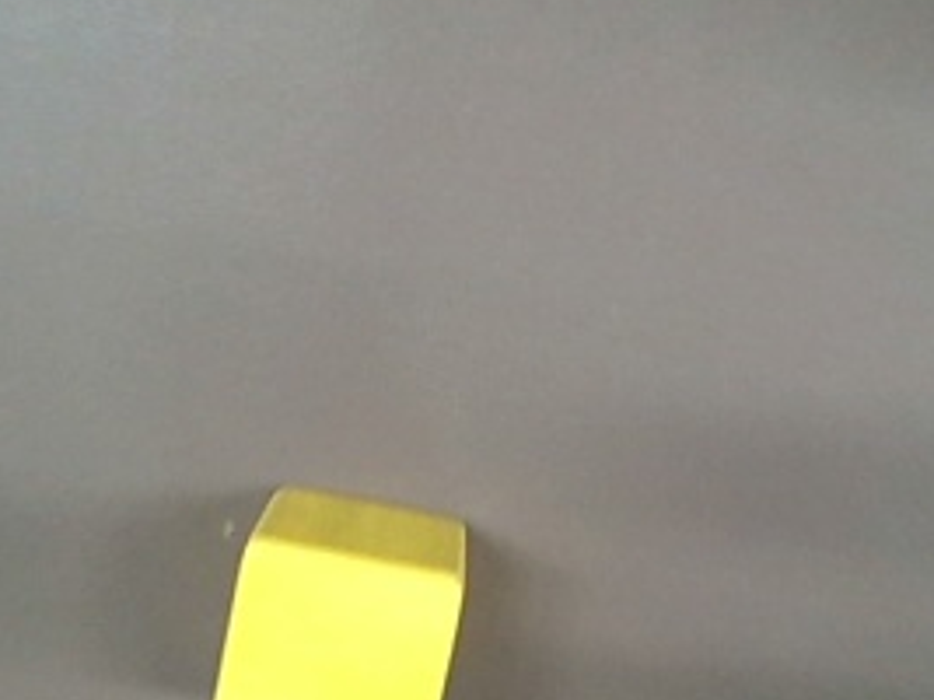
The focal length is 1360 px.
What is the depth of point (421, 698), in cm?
31.0
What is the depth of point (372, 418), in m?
0.346
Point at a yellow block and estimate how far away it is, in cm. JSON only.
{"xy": [355, 582], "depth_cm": 30.7}
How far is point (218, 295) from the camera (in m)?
0.341
